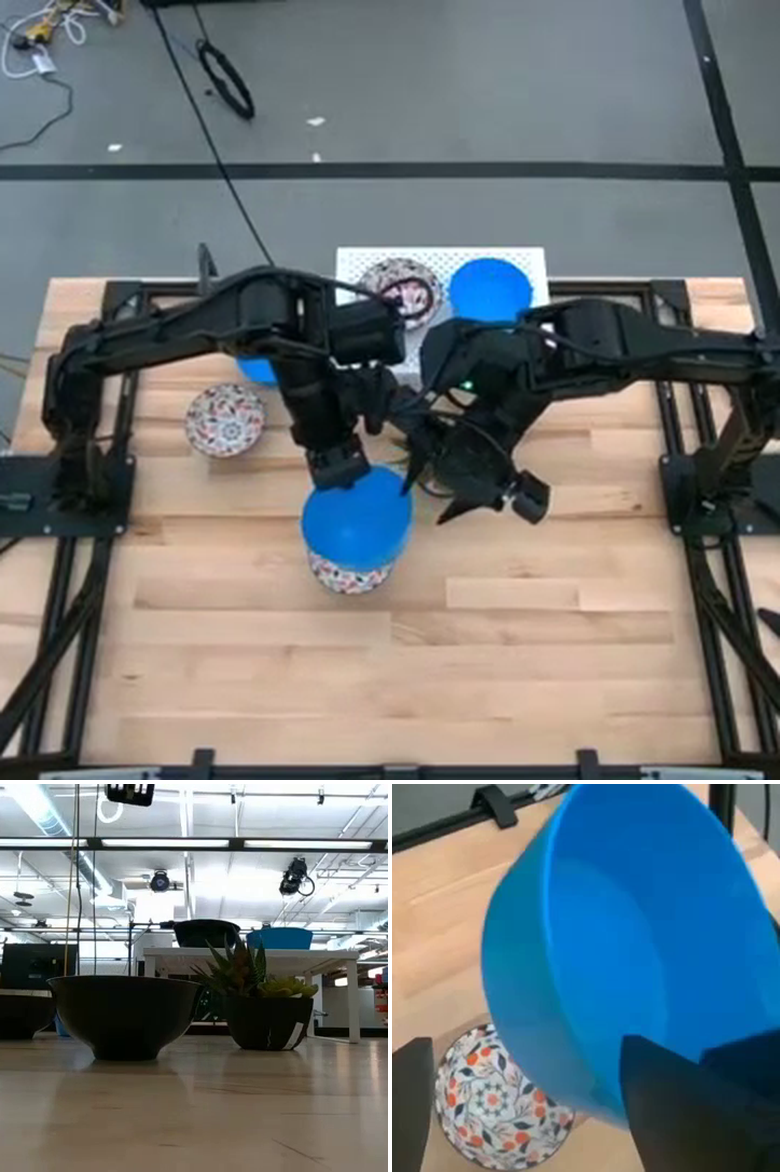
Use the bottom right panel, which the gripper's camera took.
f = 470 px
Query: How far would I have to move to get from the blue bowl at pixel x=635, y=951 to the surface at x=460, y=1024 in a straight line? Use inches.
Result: 11.1 inches
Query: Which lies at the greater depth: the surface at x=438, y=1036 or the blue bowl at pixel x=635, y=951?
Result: the surface at x=438, y=1036
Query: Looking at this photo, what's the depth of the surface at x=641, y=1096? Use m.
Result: 0.098 meters
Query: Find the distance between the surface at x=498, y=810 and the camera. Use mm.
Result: 544 millimeters
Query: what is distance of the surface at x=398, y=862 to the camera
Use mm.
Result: 469 millimeters
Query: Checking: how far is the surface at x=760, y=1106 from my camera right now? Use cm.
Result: 7.8 centimeters
